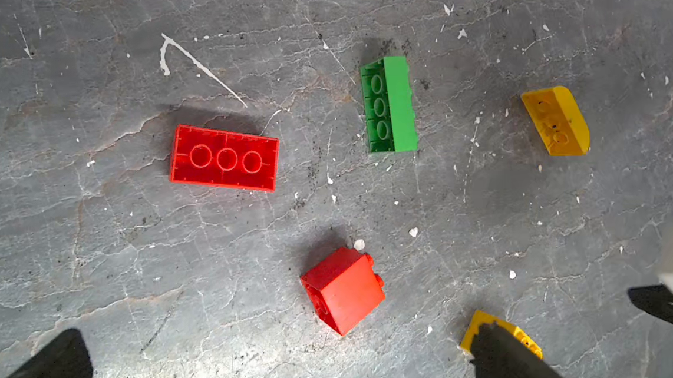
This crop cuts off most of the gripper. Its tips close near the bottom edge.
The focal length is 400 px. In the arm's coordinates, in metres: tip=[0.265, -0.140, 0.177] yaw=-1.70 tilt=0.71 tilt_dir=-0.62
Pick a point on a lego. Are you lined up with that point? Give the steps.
Lego: pixel (215, 157)
Where the gripper would land if lowered vertically: (184, 254)
Error right in the image ~ 0.014 m
Error up in the image ~ 0.055 m
Image right, in the arm's axes = (cos(yaw), sin(yaw)) = (cos(-1.70), sin(-1.70)) = (-0.129, -0.992)
Image up, in the arm's axes = (-sin(yaw), cos(yaw)) = (0.992, -0.129)
Move = error right * image right + error up * image up = 0.014 * (-0.129, -0.992) + 0.055 * (0.992, -0.129) = (0.053, -0.021) m
Target = tip + move = (0.265, -0.140) + (0.053, -0.021) = (0.318, -0.161) m
Length of the move = sqrt(0.053**2 + (-0.021)**2) = 0.057 m
Lined up (within 0.02 m)? 0.057 >= 0.02, so no
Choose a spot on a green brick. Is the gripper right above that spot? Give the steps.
Green brick: pixel (388, 113)
Where the gripper would land if lowered vertically: (184, 254)
Error right in the image ~ 0.137 m
Error up in the image ~ 0.088 m
Image right, in the arm's axes = (cos(yaw), sin(yaw)) = (cos(-1.70), sin(-1.70)) = (-0.129, -0.992)
Image up, in the arm's axes = (-sin(yaw), cos(yaw)) = (0.992, -0.129)
Move = error right * image right + error up * image up = 0.137 * (-0.129, -0.992) + 0.088 * (0.992, -0.129) = (0.070, -0.147) m
Target = tip + move = (0.265, -0.140) + (0.070, -0.147) = (0.335, -0.287) m
Length of the move = sqrt(0.070**2 + (-0.147)**2) = 0.163 m
Lined up (within 0.02 m)? 0.163 >= 0.02, so no
